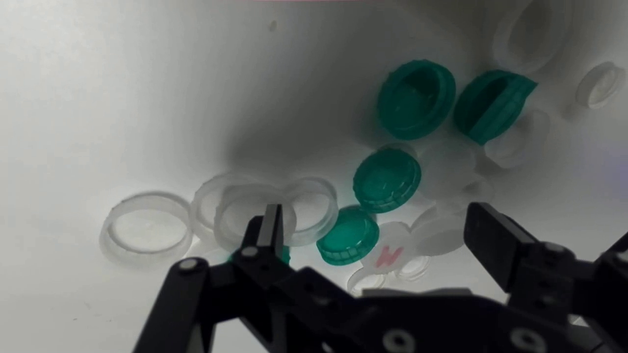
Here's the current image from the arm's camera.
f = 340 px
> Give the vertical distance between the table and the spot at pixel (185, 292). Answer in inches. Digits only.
3.0
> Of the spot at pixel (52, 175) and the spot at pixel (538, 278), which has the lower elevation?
spot at pixel (52, 175)
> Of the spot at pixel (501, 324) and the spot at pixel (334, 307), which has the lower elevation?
spot at pixel (334, 307)
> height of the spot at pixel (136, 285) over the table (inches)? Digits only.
0.0
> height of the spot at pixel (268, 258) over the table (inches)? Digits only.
2.7
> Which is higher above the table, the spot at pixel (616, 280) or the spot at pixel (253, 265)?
spot at pixel (616, 280)
